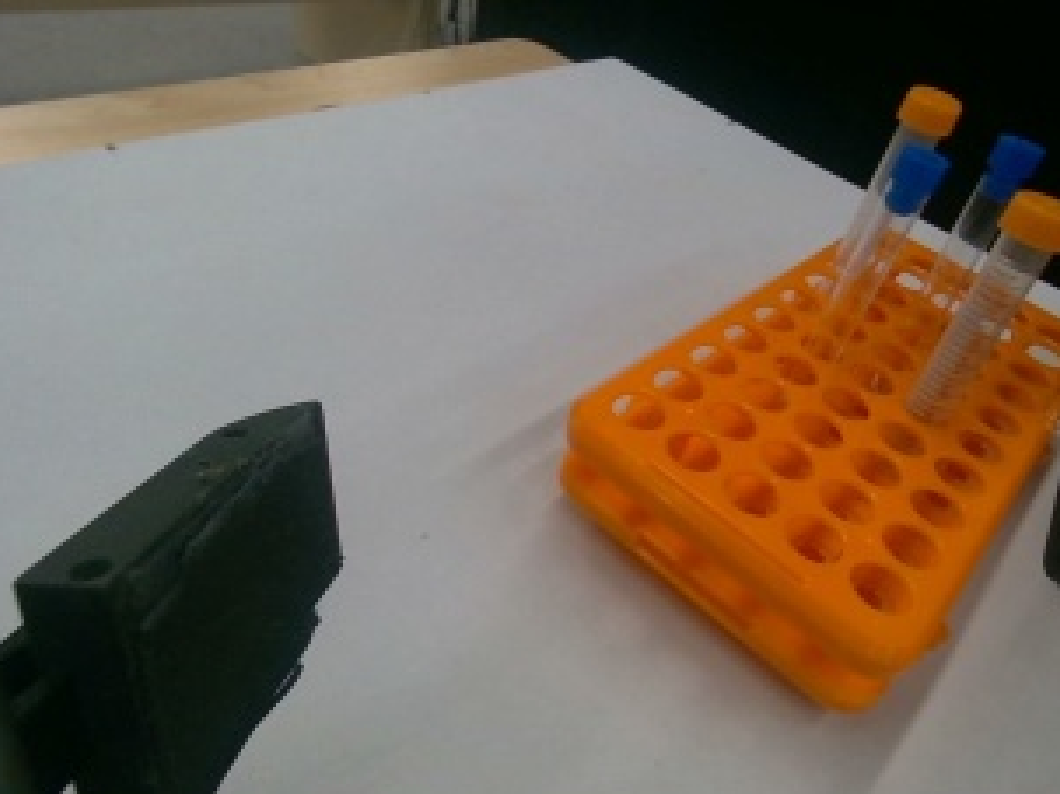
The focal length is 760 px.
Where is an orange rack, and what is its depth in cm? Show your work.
Location: (809, 508)
Edges: (649, 354), (991, 538)
Apparent span = sqrt((991 - 649)**2 + (538 - 354)**2) = 388 px
True span ~ 12.6 cm
Depth = focal length * true span / apparent span = 760 * 12.6 / 388 = 24.7 cm
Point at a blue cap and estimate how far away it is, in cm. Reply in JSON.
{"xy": [918, 169], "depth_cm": 24.8}
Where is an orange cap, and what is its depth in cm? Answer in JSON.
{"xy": [1040, 218], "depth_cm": 22.7}
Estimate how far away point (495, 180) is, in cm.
43.6
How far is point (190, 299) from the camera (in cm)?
30.9
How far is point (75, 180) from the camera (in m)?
0.350
